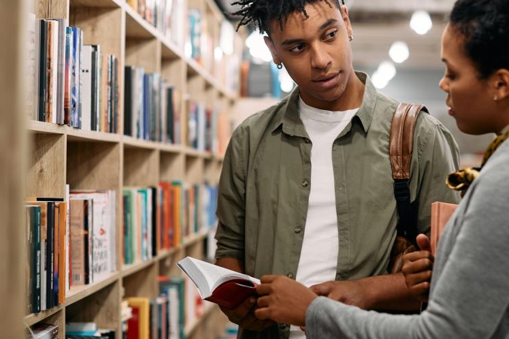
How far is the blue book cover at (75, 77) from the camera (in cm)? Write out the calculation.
Endpoints: (76, 27), (74, 127)
True span ≈ 28.0 cm
Span in pixels = √((76 - 74)² + (127 - 27)²) = 100 px
Focal length ≈ 580 px
Distance from the camera = focal length · true span / span in pixels = 580 · 28.0 / 100 = 162.4 cm
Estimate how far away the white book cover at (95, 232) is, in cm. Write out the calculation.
Endpoints: (92, 191), (93, 283)
True span ≈ 30.0 cm
Span in pixels = √((93 - 92)² + (283 - 191)²) = 92 px
Distance from the camera = focal length · true span / span in pixels = 580 · 30.0 / 92 = 189.1 cm
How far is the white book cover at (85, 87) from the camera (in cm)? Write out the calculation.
Endpoints: (86, 45), (84, 130)
True span ≈ 26.2 cm
Span in pixels = √((86 - 84)² + (130 - 45)²) = 85 px
Distance from the camera = focal length · true span / span in pixels = 580 · 26.2 / 85 = 178.8 cm
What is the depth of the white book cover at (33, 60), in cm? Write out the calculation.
Endpoints: (32, 13), (32, 120)
True span ≈ 26.2 cm
Span in pixels = 120 - 13 = 107 px
Distance from the camera = focal length · true span / span in pixels = 580 · 26.2 / 107 = 142.0 cm
